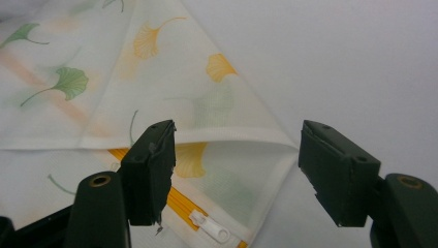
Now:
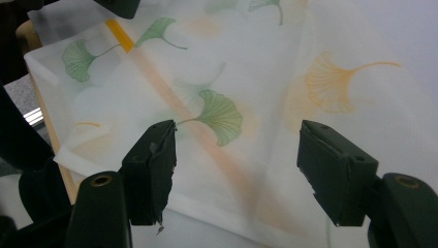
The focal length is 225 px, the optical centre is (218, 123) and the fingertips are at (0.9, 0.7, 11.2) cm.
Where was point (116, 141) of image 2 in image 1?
out of view
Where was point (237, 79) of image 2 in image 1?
[88, 55]
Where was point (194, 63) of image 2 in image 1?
[54, 52]
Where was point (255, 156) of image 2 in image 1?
[94, 100]
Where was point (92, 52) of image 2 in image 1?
out of view
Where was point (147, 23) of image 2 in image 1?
[12, 29]
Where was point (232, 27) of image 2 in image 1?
[88, 21]
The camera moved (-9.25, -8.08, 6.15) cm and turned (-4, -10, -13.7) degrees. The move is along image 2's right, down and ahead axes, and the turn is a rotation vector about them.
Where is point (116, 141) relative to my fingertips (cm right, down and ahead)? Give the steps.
Same point in image 1: out of view, so can't triangulate
Estimated depth ≈ 17.5 cm
Right of the camera = (x - centre x) × depth / focal length = (116 - 218) × 17.5 / 225 = -7.9 cm
Down from the camera = (y - centre y) × depth / focal length = (141 - 123) × 17.5 / 225 = 1.4 cm
From the fingertips = (right, down, depth) - fingertips = (-7.9, 1.4, 17.5) - (0.9, 0.7, 11.2) = (-8.8, 0.7, 6.3) cm
Between the fingers? no
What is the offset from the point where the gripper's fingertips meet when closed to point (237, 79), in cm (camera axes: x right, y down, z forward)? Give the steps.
Same point in image 1: (88, 55)
Lens distortion: small
Without the rotation = (88, 55) rotated by (4, 10, 13.7) degrees = (153, 20)
Disparity in x = 153 - 237 = -84 px
Pixels from centre = 153 - 218 = -65 px
Depth = (focal length × move right - pixels from centre × move ahead) / disparity = (225 × (-9.25) - (-65) × 6.15) / (-84) = (-2081.25 - (-399.75)) / (-84) = -1681.5 / (-84) = 20.0 cm
Right of the camera = (x - centre x) × depth / focal length = (237 - 218) × 20.0 / 225 = 1.7 cm
Down from the camera = (y - centre y) × depth / focal length = (79 - 123) × 20.0 / 225 = -3.9 cm
From the fingertips = (right, down, depth) - fingertips = (1.7, -3.9, 20.0) - (0.9, 0.7, 11.2) = (0.8, -4.6, 8.8) cm
Between the fingers? no
